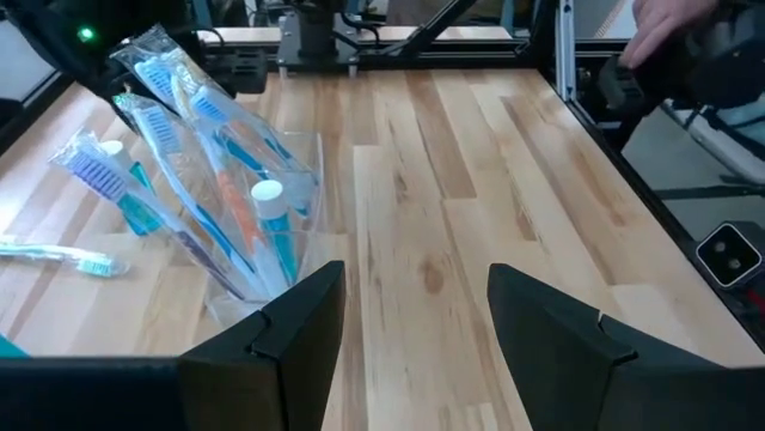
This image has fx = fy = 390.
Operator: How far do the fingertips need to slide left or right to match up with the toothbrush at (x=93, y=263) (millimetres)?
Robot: That's 263 millimetres left.
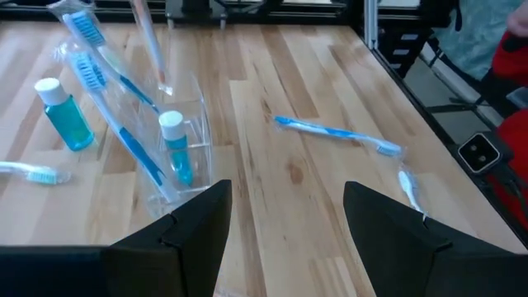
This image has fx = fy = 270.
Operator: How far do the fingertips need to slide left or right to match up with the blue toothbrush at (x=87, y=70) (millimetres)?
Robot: That's 145 millimetres left.
